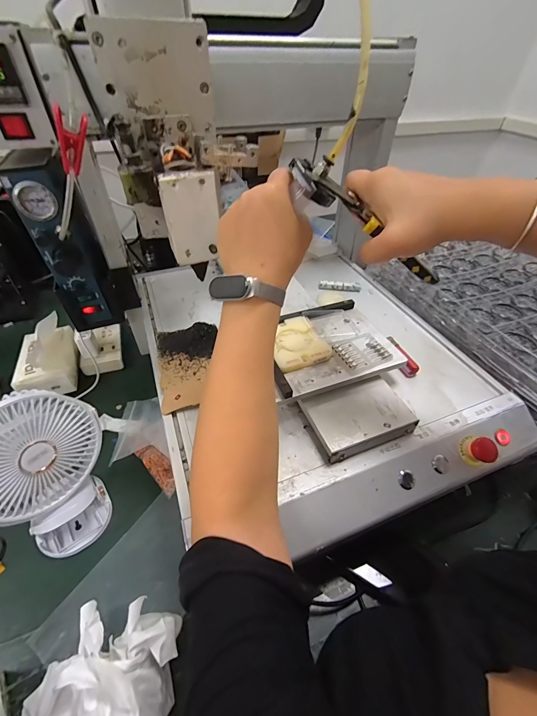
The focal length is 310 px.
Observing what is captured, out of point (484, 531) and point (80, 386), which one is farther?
point (80, 386)

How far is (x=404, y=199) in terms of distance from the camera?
261mm

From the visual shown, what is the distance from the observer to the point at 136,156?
0.323m

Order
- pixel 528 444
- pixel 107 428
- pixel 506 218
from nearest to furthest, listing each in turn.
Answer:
pixel 506 218, pixel 528 444, pixel 107 428

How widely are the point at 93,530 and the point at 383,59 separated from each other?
0.816 metres

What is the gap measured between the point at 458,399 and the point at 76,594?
1.811 feet

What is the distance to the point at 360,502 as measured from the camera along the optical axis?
341mm

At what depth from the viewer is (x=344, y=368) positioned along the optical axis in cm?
41.1

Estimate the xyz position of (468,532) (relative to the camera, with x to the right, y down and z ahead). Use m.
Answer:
(0.284, 0.247, 0.446)

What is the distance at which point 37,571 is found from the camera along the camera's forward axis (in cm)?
42.6

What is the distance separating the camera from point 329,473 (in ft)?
1.152

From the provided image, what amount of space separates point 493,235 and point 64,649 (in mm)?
600

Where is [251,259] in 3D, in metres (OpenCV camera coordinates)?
(-0.014, -0.085, 0.274)

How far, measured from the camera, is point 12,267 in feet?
2.515

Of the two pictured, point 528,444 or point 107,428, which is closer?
point 528,444

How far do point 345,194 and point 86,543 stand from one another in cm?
53.3

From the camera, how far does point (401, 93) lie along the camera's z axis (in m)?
0.505

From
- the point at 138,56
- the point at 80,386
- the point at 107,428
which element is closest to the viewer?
the point at 138,56

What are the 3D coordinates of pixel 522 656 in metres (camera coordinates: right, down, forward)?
(0.148, 0.173, 0.183)

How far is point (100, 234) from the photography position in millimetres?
479

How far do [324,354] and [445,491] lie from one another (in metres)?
0.214

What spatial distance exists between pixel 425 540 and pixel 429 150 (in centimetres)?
170.0

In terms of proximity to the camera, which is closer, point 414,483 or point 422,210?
point 422,210
